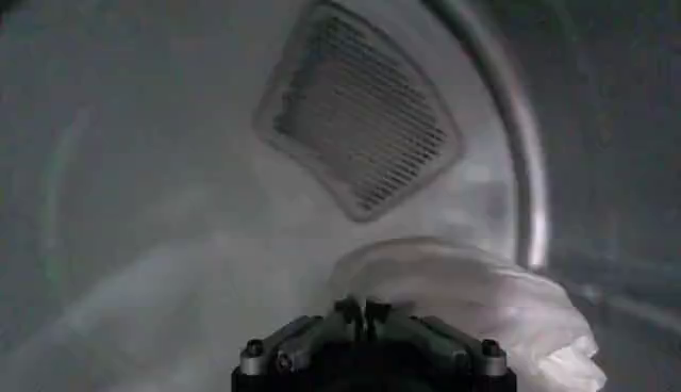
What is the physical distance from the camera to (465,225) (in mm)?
427

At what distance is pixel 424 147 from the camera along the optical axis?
424 mm

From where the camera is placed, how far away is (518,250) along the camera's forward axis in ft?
1.386

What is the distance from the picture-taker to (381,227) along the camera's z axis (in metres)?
0.440

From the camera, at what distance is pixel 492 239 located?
0.424 meters

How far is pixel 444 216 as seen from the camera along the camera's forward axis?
43.0cm

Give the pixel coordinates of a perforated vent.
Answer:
[356,117]

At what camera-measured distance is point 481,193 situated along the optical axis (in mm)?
428
